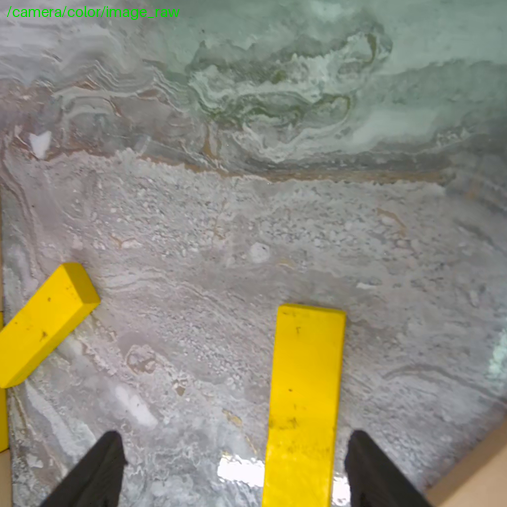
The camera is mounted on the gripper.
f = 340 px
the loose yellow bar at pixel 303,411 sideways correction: Right: 1.3 in.
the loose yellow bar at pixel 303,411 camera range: 5.9 in.
